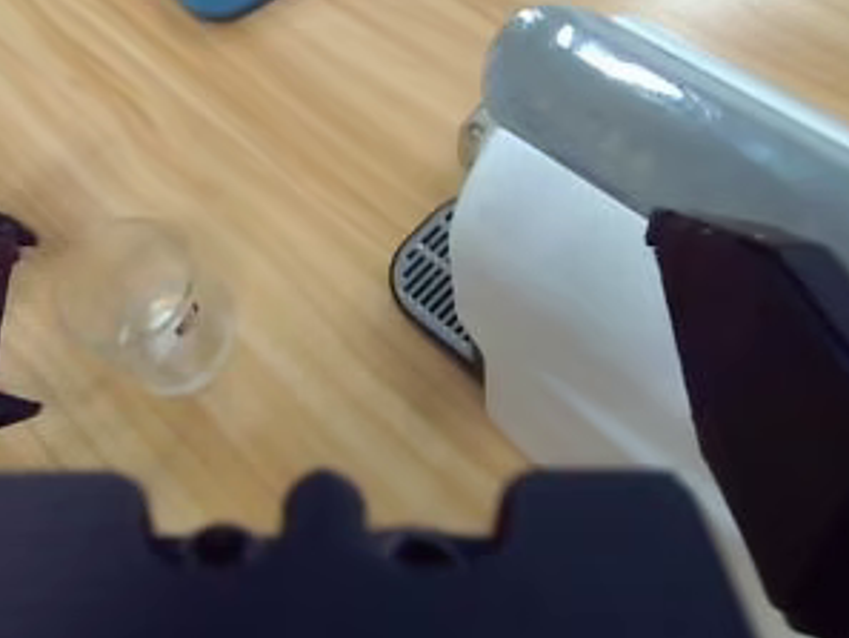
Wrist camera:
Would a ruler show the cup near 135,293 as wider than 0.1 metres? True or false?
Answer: false
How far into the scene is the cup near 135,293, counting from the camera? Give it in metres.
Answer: 0.504 metres
